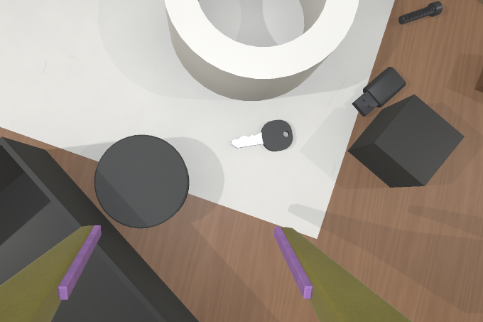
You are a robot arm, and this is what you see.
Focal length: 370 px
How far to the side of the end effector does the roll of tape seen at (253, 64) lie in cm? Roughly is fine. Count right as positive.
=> 4
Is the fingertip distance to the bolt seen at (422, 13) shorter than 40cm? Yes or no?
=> yes
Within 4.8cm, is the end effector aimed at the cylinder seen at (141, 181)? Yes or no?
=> yes
